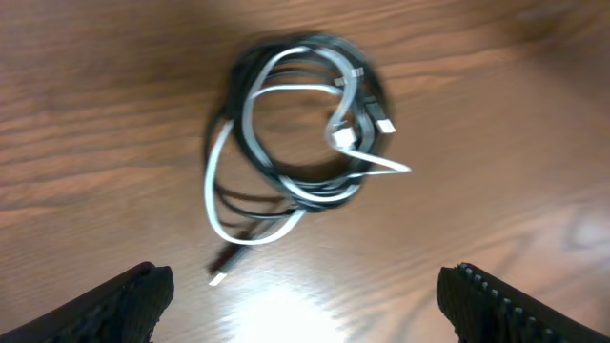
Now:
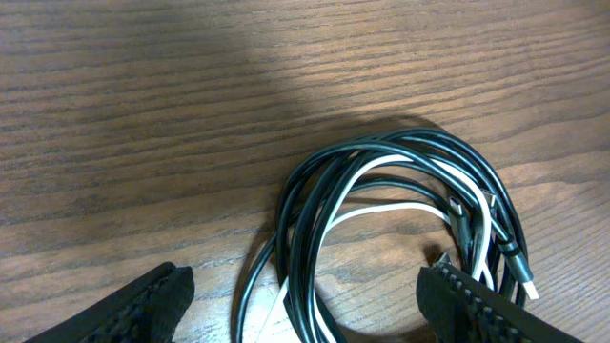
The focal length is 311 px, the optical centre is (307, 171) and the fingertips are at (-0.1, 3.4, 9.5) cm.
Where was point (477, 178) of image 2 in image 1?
[353, 61]
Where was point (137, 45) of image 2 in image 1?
out of view
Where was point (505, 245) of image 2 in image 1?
[368, 98]
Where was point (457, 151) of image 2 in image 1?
[344, 46]
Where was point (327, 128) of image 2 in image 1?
[258, 39]
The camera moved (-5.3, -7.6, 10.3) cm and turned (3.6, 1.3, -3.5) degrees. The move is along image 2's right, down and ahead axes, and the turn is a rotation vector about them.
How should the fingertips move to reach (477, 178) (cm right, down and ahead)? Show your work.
In image 1: (353, 61)
Lens distortion: small
Without the rotation = (353, 61) rotated by (-3.6, -1.3, 3.5) degrees = (351, 86)
Shift in x = 351 - 477 = -126 px
Pixels from centre = 351 - 307 = 44 px
Depth = (focal length · move right - pixels from centre · move ahead) / shift = (311 · (-5.3) - 44 · 10.3) / (-126) = (-1648.3 - 453.2) / (-126) = -2101.5 / (-126) = 16.7 cm
Right of the camera = (x - centre x) · depth / focal length = (477 - 307) · 16.7 / 311 = 9.1 cm
Down from the camera = (y - centre y) · depth / focal length = (178 - 171) · 16.7 / 311 = 0.4 cm
Offset = (right, down, depth) - fingertips = (9.1, 0.4, 16.7) - (-0.1, 3.4, 9.5) = (9.2, -3.0, 7.2) cm
If I closed now, would that point be between the fingertips? no
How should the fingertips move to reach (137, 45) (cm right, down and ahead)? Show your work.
In image 1: out of view, so can't triangulate
Depth by eye ≈ 14.3 cm
Right of the camera = (x - centre x) · depth / focal length = (137 - 307) · 14.3 / 311 = -7.8 cm
Down from the camera = (y - centre y) · depth / focal length = (45 - 171) · 14.3 / 311 = -5.8 cm
Offset = (right, down, depth) - fingertips = (-7.8, -5.8, 14.3) - (-0.1, 3.4, 9.5) = (-7.7, -9.2, 4.8) cm
If I closed now, would that point be between the fingertips? no
